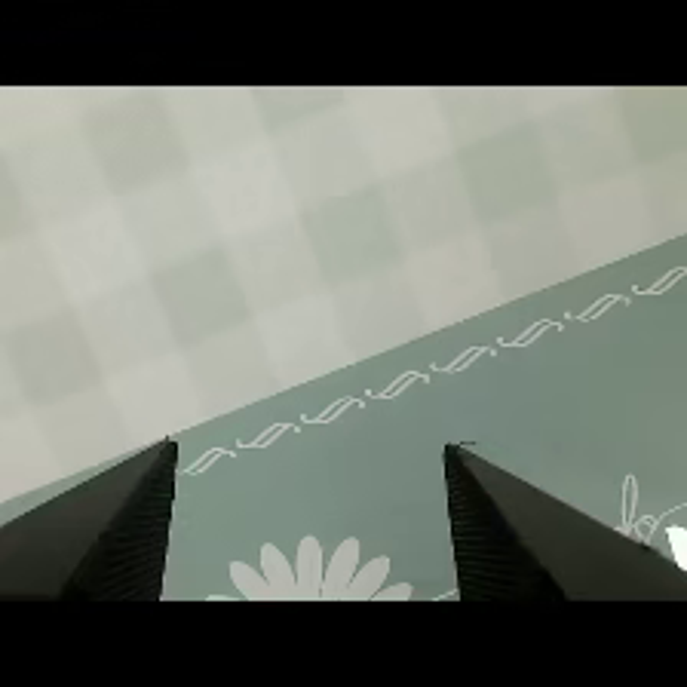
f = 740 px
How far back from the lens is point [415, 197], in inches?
13.9 in

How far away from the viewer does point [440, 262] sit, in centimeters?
36.0 cm

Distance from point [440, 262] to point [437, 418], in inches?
3.1 in

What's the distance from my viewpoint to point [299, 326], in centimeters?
36.4 cm

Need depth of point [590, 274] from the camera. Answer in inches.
14.3 in

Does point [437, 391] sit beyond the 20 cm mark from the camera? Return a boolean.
true

